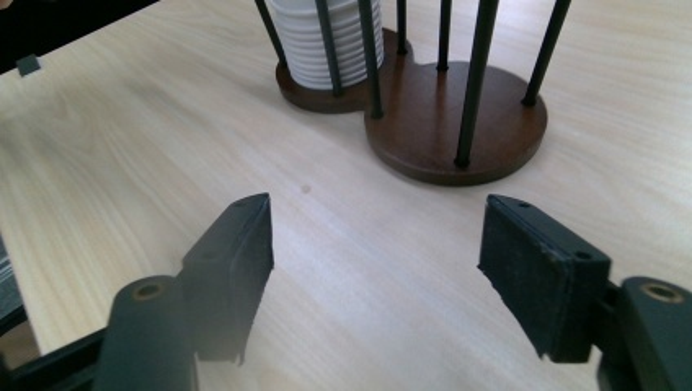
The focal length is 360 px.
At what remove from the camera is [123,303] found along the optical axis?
0.199ft

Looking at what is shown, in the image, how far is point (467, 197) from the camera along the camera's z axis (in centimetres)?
18.8

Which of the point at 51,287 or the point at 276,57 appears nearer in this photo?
the point at 51,287

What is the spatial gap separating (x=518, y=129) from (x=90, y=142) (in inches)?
12.12

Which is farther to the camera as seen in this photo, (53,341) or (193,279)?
(53,341)

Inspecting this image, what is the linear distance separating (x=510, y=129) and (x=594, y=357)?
0.121m

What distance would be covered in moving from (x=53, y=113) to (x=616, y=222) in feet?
1.403

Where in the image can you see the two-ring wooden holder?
(456,129)

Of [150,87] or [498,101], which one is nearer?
[498,101]

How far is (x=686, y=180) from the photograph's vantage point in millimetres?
175

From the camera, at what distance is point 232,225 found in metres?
0.081

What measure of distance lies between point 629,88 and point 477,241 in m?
0.154

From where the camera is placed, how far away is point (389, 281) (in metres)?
0.165

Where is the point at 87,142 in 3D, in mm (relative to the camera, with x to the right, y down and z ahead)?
(-204, -41, 278)

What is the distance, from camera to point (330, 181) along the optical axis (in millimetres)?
210

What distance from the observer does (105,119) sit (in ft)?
0.969

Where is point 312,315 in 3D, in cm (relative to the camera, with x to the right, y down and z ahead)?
(-1.5, 5.5, 16.1)

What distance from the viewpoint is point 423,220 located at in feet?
0.601
